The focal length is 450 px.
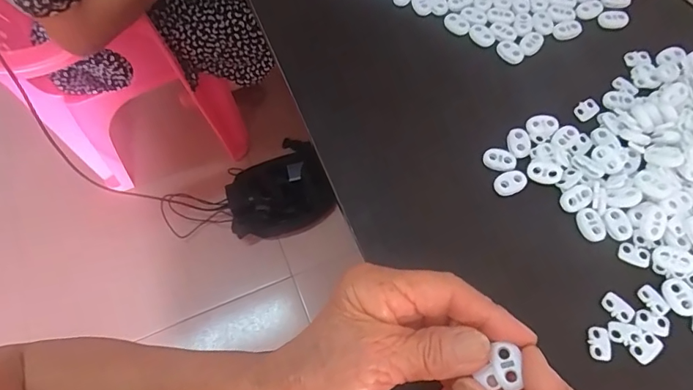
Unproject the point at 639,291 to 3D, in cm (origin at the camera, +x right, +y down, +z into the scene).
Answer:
(18.1, 6.0, 28.0)

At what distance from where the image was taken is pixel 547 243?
0.976ft

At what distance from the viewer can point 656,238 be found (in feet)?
0.947

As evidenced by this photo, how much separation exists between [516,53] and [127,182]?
3.510 feet

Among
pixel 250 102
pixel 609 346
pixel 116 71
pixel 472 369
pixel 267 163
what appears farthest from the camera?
pixel 250 102

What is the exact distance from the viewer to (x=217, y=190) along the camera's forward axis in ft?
3.804

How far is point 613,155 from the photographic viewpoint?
312 millimetres

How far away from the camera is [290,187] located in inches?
43.38

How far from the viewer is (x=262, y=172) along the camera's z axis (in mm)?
1118

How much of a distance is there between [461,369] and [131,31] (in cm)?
80.3

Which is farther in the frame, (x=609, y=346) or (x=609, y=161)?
(x=609, y=161)

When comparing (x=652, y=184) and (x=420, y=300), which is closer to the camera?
(x=420, y=300)

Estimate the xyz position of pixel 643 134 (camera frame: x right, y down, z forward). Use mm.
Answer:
(208, -42, 317)

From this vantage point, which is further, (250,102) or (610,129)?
(250,102)

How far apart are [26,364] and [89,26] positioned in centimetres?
54.8

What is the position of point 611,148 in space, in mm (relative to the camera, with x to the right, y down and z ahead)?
(183, -32, 313)

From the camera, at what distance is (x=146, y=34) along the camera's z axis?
800 millimetres

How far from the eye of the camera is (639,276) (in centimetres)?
28.6

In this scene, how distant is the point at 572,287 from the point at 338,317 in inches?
6.33

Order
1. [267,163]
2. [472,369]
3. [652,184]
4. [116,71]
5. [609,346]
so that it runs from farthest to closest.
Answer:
[267,163] → [116,71] → [652,184] → [609,346] → [472,369]

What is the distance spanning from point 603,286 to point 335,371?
184 millimetres

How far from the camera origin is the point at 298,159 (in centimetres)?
113.4

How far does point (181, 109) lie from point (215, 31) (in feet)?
1.330
